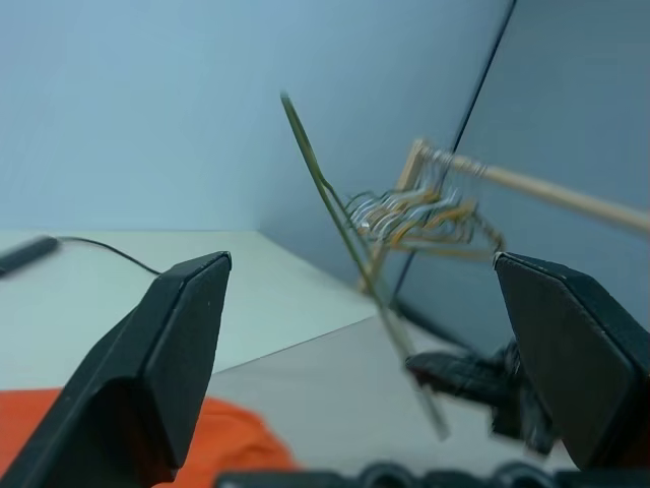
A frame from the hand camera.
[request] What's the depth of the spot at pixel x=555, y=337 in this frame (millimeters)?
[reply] 79 millimeters.
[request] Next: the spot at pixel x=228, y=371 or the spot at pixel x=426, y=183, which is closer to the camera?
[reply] The spot at pixel x=228, y=371.
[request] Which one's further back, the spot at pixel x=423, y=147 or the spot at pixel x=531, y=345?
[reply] The spot at pixel x=423, y=147.
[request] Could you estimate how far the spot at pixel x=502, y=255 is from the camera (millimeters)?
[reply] 108 millimeters.
